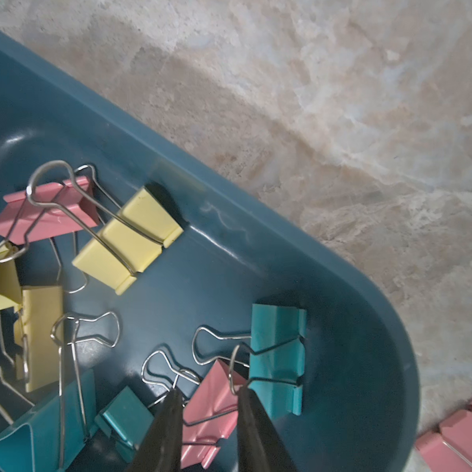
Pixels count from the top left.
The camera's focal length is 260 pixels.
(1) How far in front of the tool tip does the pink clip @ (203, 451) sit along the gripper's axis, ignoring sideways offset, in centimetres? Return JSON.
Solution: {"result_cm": 2.0}
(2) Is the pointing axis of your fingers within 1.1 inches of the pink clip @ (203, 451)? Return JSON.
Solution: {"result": false}
